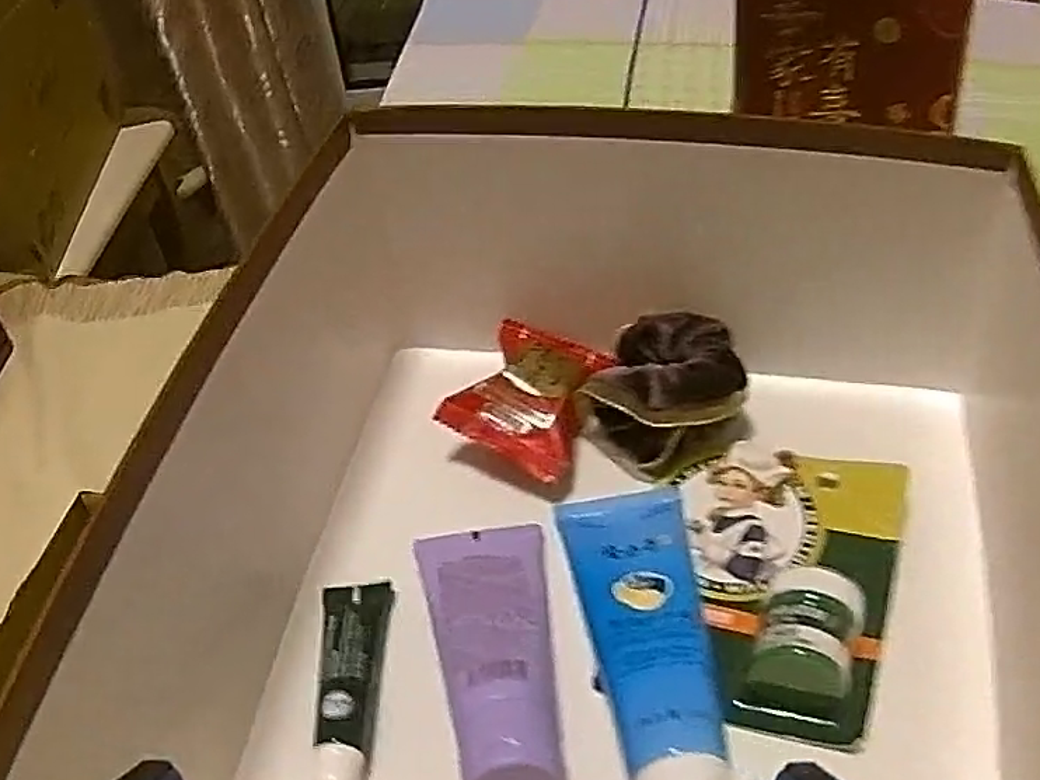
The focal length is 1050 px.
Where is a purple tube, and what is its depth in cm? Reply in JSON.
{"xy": [498, 668], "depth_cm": 31.0}
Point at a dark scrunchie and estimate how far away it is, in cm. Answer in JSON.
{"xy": [673, 394], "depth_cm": 36.3}
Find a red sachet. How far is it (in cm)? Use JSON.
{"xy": [512, 394], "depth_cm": 38.2}
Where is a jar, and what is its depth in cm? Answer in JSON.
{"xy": [813, 612], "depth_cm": 30.6}
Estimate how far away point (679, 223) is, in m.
0.369
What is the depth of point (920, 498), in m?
0.365
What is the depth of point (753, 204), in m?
0.355
